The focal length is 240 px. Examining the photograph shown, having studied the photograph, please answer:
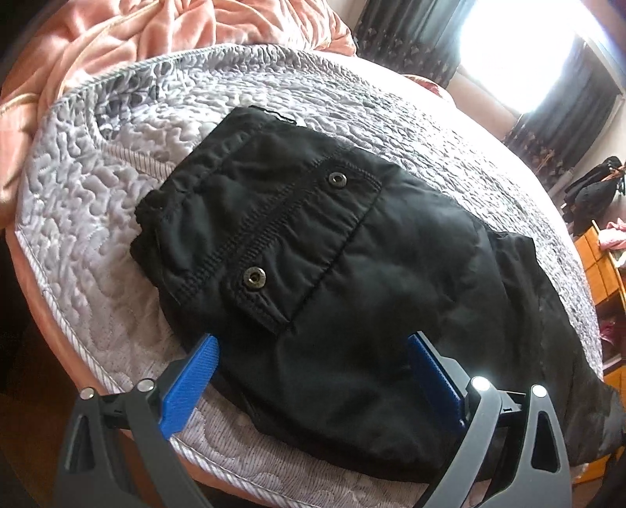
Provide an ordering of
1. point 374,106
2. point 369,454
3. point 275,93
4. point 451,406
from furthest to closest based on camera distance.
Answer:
1. point 374,106
2. point 275,93
3. point 369,454
4. point 451,406

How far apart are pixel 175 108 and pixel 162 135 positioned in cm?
7.3

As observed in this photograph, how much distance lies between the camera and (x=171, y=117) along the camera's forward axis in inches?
7.68

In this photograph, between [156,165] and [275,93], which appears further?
[275,93]

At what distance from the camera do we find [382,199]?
14.8 centimetres

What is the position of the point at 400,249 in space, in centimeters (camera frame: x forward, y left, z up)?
(13.7, -5.3, 1.0)

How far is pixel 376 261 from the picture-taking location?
132mm

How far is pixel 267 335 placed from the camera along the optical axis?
0.11 meters

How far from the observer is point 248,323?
0.362ft

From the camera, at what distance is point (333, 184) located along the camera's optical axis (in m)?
0.14

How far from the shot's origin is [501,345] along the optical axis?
129mm

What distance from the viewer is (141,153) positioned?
0.18 m

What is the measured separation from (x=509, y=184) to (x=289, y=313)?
0.64 meters

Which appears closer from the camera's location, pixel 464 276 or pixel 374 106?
pixel 464 276

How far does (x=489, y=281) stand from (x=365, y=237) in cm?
10.9

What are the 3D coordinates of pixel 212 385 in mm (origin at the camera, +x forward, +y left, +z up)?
(110, 54, -64)

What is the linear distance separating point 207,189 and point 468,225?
198 mm
